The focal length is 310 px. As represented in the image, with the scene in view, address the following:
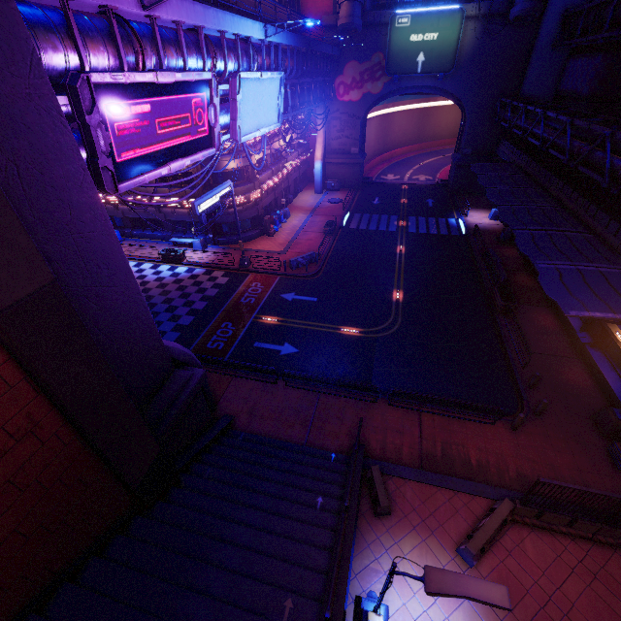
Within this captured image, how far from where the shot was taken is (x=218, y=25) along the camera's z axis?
13648 millimetres

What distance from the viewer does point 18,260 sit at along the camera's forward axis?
17.6ft

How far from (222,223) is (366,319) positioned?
1797 cm

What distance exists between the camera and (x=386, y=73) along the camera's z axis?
119 feet

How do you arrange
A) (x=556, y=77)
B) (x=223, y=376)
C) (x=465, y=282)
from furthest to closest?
(x=556, y=77), (x=465, y=282), (x=223, y=376)

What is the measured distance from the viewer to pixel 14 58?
5.90m

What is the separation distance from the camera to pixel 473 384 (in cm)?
1662

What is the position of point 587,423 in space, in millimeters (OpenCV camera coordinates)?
(12832, 5236, 14383)

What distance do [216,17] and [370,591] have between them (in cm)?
2277

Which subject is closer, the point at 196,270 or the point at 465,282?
the point at 465,282

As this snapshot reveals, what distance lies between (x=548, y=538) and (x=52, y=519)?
1504 cm

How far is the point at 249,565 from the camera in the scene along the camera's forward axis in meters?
8.16

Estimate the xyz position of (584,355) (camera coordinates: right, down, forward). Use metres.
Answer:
(15.37, 2.53, 17.41)

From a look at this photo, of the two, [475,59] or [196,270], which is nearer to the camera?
[196,270]

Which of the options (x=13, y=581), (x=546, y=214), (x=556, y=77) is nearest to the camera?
(x=13, y=581)

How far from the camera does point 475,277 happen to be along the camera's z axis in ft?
82.3

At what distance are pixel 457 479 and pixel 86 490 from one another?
1266 centimetres

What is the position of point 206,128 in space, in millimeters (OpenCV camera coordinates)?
(-4603, -8029, 13703)

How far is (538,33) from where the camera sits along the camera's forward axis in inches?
1258

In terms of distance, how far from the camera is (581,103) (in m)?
28.4

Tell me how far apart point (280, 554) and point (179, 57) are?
17.4m

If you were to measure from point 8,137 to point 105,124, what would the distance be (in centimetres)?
358

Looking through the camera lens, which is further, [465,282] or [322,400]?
[465,282]
